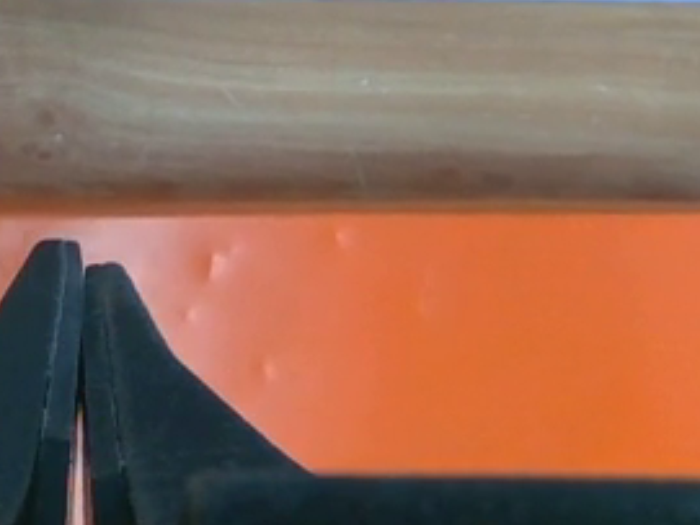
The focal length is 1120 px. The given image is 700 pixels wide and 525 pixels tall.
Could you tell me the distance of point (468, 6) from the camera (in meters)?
0.391

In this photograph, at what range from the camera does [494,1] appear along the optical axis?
396 mm

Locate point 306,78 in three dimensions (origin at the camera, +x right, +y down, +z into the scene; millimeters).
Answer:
(-15, -59, 365)

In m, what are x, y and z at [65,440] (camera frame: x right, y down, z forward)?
(-0.022, 0.014, 0.084)

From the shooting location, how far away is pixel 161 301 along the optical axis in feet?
0.911

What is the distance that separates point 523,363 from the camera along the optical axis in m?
0.331

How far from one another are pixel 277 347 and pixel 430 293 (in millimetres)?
46

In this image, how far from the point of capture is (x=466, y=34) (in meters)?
0.392

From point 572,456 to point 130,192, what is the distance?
147mm

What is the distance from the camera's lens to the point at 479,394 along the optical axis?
325mm

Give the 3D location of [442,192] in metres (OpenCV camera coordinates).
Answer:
(0.029, -0.024, 0.394)

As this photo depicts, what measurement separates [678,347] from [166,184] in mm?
156

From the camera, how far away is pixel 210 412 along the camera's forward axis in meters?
0.093

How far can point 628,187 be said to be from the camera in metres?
0.431

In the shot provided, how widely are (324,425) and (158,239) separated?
68mm

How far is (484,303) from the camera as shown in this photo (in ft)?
1.057
